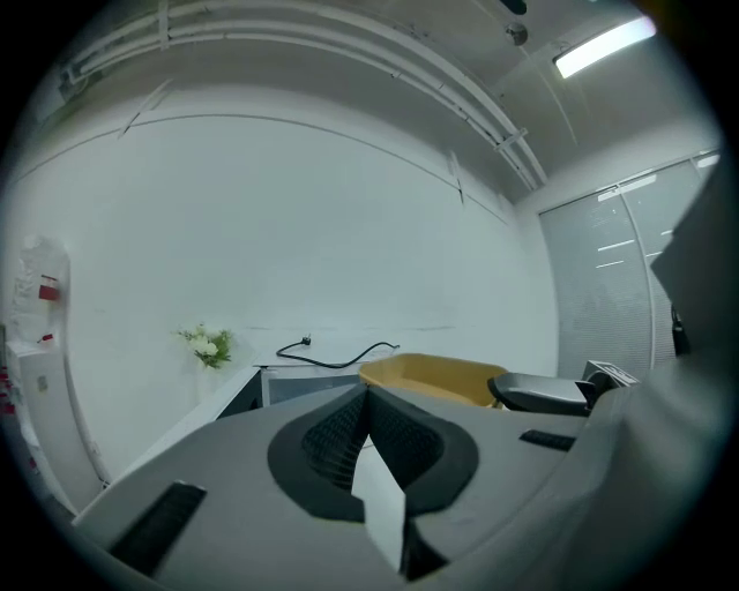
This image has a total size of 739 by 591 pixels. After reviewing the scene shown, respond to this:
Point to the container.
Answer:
(433,373)

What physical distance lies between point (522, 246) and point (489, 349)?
1740 millimetres

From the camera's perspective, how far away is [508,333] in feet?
4.470

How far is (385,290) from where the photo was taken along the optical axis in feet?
2.813

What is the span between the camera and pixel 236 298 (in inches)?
22.92

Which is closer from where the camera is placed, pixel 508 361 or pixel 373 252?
pixel 373 252

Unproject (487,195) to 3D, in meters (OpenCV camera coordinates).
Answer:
(1.372, -1.166, 1.649)

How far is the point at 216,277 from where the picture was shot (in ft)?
1.827

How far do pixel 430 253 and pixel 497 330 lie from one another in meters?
0.924

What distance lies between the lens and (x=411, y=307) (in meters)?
0.911

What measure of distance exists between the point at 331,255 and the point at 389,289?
326 millimetres

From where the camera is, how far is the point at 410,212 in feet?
3.345

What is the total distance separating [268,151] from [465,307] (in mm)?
1528

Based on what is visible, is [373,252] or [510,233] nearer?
[373,252]

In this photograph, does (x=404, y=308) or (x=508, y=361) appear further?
(x=508, y=361)

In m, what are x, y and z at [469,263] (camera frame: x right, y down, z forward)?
(0.747, -0.238, 1.204)

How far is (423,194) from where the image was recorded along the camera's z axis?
111.0cm

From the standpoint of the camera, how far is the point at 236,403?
183 millimetres
